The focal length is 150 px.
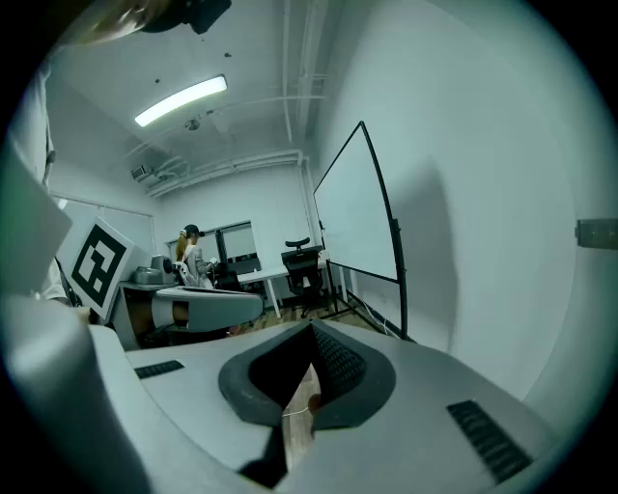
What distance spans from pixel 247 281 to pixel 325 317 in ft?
4.389

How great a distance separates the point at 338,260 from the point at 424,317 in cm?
94.2

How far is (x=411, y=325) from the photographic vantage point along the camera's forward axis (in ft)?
3.384

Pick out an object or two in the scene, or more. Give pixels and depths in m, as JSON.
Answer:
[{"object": "board", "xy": [355, 208], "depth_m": 0.964}]

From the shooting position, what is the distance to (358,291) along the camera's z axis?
6.955 ft

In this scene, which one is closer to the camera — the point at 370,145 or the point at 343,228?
the point at 370,145

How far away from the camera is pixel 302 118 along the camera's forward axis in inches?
88.94

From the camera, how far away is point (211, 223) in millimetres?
2853

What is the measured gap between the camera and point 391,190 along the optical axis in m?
1.060

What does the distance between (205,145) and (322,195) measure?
10.267 feet

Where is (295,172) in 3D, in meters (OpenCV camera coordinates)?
(-0.324, -1.609, 2.953)

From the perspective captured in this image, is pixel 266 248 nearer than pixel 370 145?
No

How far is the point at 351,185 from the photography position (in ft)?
3.079

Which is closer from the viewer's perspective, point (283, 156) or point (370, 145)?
point (370, 145)

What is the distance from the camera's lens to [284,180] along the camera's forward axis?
293.5cm

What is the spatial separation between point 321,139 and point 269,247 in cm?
234.5

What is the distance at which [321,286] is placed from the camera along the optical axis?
2.326 meters

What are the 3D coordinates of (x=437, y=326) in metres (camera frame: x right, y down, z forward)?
(0.899, 0.570, 0.758)
